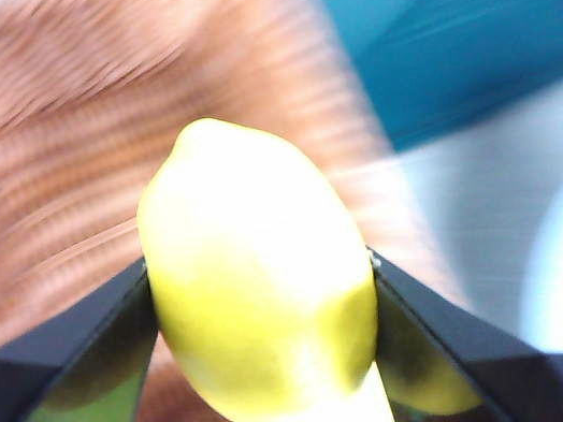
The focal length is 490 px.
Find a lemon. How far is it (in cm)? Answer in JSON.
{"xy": [257, 255], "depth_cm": 9.3}
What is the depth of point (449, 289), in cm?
28.9
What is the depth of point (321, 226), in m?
0.101
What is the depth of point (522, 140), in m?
0.320
